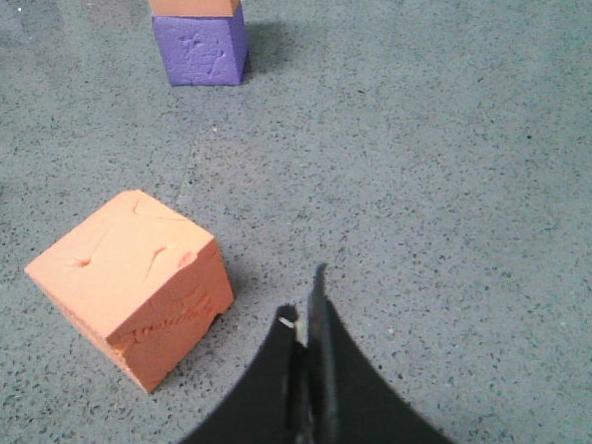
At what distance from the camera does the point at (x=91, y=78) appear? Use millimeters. 422
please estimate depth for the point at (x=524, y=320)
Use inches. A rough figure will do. 10
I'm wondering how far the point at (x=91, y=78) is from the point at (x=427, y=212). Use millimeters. 306
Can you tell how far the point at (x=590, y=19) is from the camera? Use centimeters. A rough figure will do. 43
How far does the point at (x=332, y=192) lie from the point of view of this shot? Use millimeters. 320
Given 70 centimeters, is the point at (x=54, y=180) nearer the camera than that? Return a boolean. True
